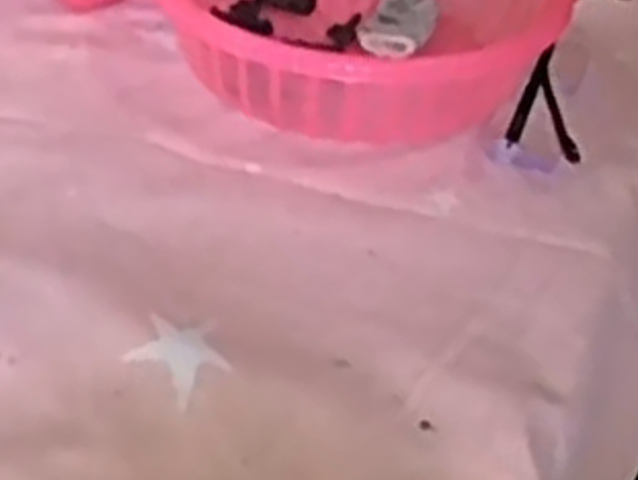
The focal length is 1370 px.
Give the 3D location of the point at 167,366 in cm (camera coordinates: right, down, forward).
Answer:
(-4.6, 3.8, 41.9)

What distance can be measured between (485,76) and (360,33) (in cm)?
10.1

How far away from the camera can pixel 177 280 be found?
1.505 feet

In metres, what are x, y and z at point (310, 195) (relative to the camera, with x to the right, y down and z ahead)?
(-0.003, -0.016, 0.505)

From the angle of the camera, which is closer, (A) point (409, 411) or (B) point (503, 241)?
(A) point (409, 411)

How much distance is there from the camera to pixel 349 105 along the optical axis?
51.0 cm

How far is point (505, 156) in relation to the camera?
0.52 m

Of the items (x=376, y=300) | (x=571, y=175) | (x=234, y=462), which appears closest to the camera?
(x=234, y=462)

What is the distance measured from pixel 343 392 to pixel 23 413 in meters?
0.10

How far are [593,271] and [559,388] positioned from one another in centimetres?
6.9

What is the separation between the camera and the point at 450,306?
457mm

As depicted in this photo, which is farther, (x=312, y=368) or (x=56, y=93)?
(x=56, y=93)

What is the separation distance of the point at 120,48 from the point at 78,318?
17.7 centimetres

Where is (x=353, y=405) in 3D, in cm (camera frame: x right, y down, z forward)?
(1.0, 5.0, 41.7)

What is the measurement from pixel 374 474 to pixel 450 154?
0.566 ft

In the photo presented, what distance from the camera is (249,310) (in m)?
0.45

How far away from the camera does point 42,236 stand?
0.46m

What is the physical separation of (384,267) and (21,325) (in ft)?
0.41

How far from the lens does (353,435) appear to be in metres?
0.41

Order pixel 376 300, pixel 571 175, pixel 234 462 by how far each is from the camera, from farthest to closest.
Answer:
1. pixel 571 175
2. pixel 376 300
3. pixel 234 462

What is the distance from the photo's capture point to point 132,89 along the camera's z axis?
1.806ft

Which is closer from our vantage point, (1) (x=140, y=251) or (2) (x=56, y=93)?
(1) (x=140, y=251)

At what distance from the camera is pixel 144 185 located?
495 millimetres
